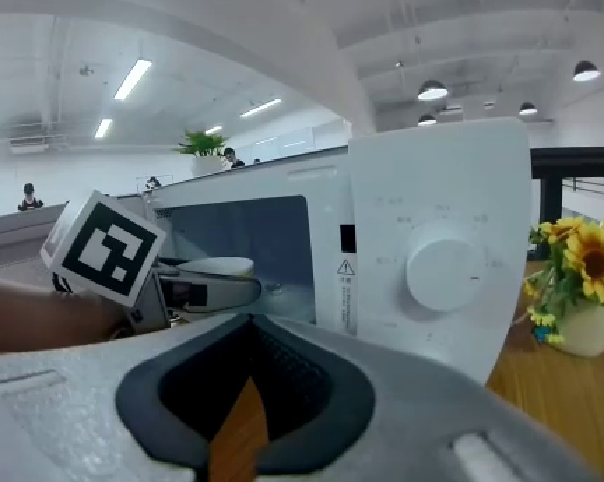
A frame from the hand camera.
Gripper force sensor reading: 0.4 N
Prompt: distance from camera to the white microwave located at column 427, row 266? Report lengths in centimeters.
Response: Roughly 10.1cm from the viewpoint.

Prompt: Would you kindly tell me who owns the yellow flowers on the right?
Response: I'm sorry, but I can't tell from the photo who owns the flowers.

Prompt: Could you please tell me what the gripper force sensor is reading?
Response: The gripper force sensor is reading 0.4 N.

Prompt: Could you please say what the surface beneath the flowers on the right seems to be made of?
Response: Wood, or a wood-look material

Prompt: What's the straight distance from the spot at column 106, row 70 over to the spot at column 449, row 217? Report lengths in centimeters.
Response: Looks like 464.9cm.

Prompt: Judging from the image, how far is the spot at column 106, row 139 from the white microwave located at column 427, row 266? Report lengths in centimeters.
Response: The distance is about 657.6cm.

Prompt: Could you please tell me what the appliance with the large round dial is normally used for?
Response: Heating food

